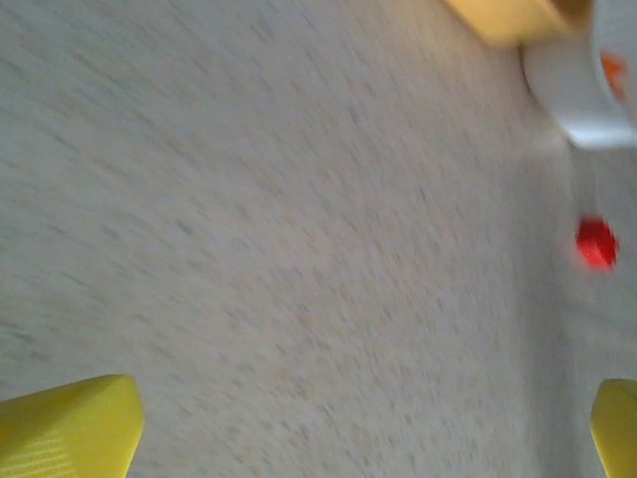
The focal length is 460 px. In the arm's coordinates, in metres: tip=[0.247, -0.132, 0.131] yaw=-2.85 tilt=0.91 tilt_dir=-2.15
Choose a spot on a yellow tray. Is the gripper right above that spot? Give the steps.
Yellow tray: pixel (515, 8)
Spot straight below the gripper: (151, 331)
Error right in the image ≈ 0.199 m
Error up in the image ≈ 0.191 m
Image right, in the arm's axes = (cos(yaw), sin(yaw)) = (cos(-2.85), sin(-2.85)) = (-0.958, -0.287)
Image up, in the arm's axes = (-sin(yaw), cos(yaw)) = (0.287, -0.958)
Move = error right × image right + error up × image up = 0.199 × (-0.958, -0.287) + 0.191 × (0.287, -0.958) = (-0.136, -0.240) m
Target = tip + move = (0.247, -0.132) + (-0.136, -0.240) = (0.111, -0.372) m
Distance to move = √((-0.136)² + (-0.240)²) = 0.276 m
Lined up (within 0.02 m)? 0.276 ≥ 0.02, so no
